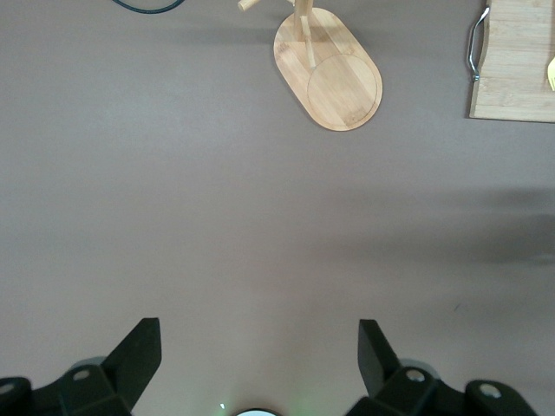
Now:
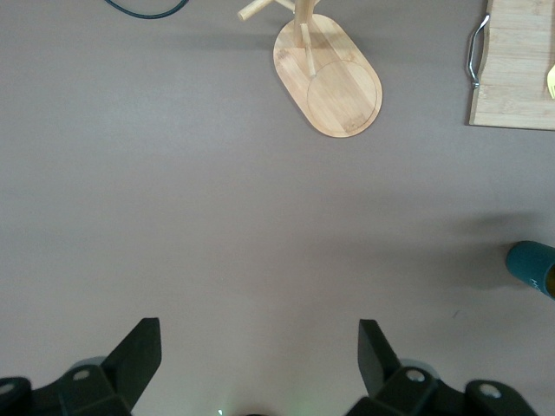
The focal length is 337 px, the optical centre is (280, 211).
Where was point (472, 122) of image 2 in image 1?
[472, 115]
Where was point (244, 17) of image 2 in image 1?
[244, 7]
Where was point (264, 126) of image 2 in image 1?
[264, 119]
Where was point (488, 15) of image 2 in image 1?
[488, 7]
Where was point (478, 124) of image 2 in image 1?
[478, 117]
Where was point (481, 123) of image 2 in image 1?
[482, 116]
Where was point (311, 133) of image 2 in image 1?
[312, 126]
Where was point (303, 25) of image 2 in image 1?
[302, 17]
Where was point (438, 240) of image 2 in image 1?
[439, 233]
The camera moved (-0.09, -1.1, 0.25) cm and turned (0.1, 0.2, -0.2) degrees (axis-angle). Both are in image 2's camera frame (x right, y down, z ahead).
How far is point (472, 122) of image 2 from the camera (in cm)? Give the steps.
In image 1: (472, 115)
Lens distortion: small
Corrected for the turn = (472, 115) rotated by (-0.1, -0.2, 0.2) degrees = (471, 116)
Shift in y = 116 − 122 = -6 px, too small to triangulate
Depth by eye ≈ 57.9 cm
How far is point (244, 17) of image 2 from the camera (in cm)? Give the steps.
In image 1: (244, 7)
Lens distortion: small
Corrected for the turn = (244, 7) rotated by (-0.1, -0.2, 0.2) degrees = (244, 8)
Shift in y = 8 − 17 = -9 px, too small to triangulate
Depth by eye ≈ 32.5 cm
